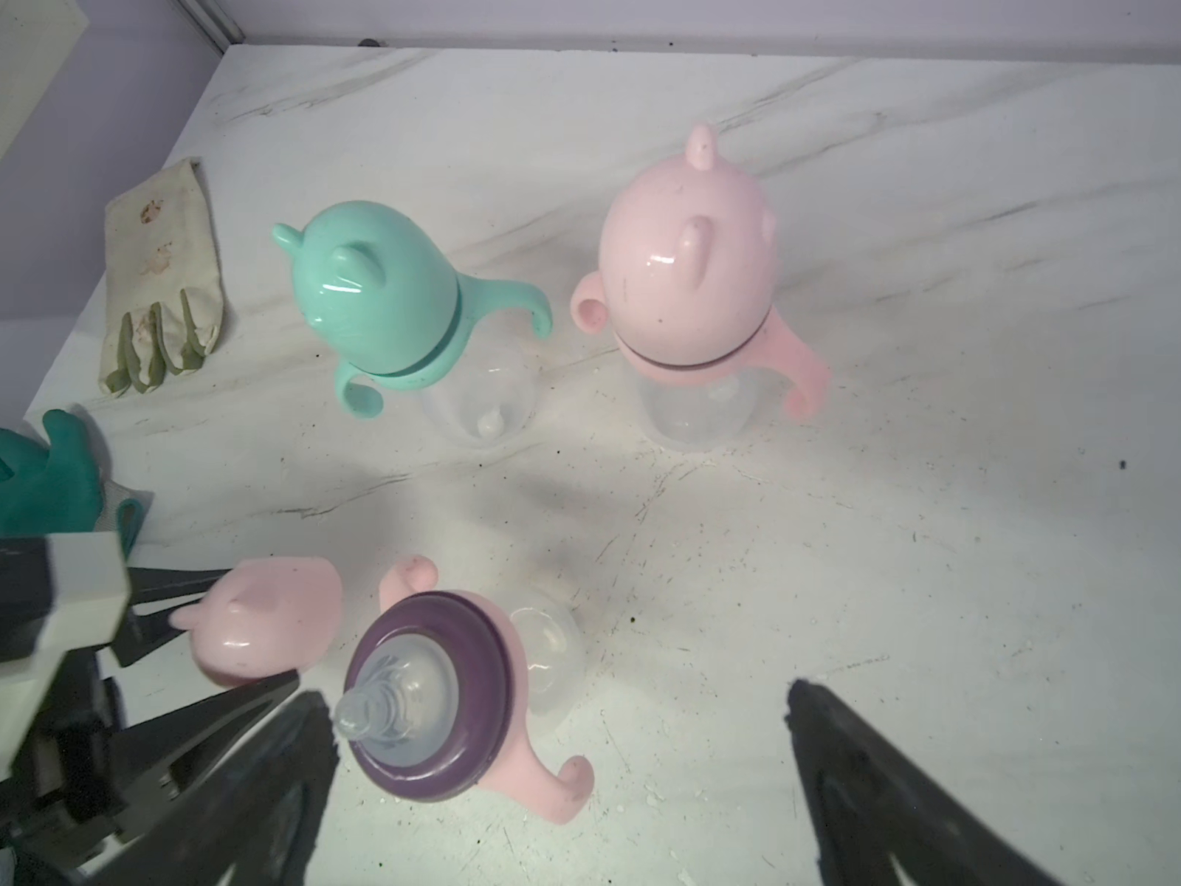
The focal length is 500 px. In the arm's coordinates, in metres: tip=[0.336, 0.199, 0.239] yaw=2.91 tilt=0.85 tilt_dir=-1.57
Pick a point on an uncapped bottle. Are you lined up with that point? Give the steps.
Uncapped bottle: at (440, 692)
Where the gripper would land if it went straight down: (648, 659)
Offset right in the image ≈ -0.060 m
Offset up in the image ≈ -0.005 m
Image right, in the arm's axes = (cos(yaw), sin(yaw)) = (cos(2.91), sin(2.91)) = (-0.973, 0.230)
Image up, in the arm's axes = (-sin(yaw), cos(yaw)) = (-0.230, -0.973)
Move = offset right × image right + offset up × image up = -0.060 × (-0.973, 0.230) + (-0.005) × (-0.230, -0.973) = (0.060, -0.009) m
Goal = tip + move = (0.336, 0.199) + (0.060, -0.009) = (0.396, 0.190) m
Length of the move = √(0.060² + (-0.009)²) = 0.061 m
Lined up (within 0.02 m)? 0.061 ≥ 0.02, so no
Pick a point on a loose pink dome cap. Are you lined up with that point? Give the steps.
Loose pink dome cap: at (270, 614)
Where the gripper would land if it went straight down: (648, 659)
Offset right in the image ≈ -0.182 m
Offset up in the image ≈ 0.020 m
Image right, in the arm's axes = (cos(yaw), sin(yaw)) = (cos(2.91), sin(2.91)) = (-0.973, 0.230)
Image up, in the arm's axes = (-sin(yaw), cos(yaw)) = (-0.230, -0.973)
Move = offset right × image right + offset up × image up = -0.182 × (-0.973, 0.230) + 0.020 × (-0.230, -0.973) = (0.172, -0.061) m
Goal = tip + move = (0.336, 0.199) + (0.172, -0.061) = (0.508, 0.138) m
Length of the move = √(0.172² + (-0.061)²) = 0.182 m
Lined up (within 0.02 m)? 0.182 ≥ 0.02, so no
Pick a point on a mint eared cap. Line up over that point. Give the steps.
Mint eared cap: at (377, 297)
Where the gripper would land if it went straight down: (648, 659)
Offset right in the image ≈ -0.090 m
Offset up in the image ≈ 0.135 m
Image right, in the arm's axes = (cos(yaw), sin(yaw)) = (cos(2.91), sin(2.91)) = (-0.973, 0.230)
Image up, in the arm's axes = (-sin(yaw), cos(yaw)) = (-0.230, -0.973)
Move = offset right × image right + offset up × image up = -0.090 × (-0.973, 0.230) + 0.135 × (-0.230, -0.973) = (0.057, -0.152) m
Goal = tip + move = (0.336, 0.199) + (0.057, -0.152) = (0.393, 0.047) m
Length of the move = √(0.057² + (-0.152)²) = 0.162 m
Lined up already (within 0.02 m)? 0.162 ≥ 0.02, so no
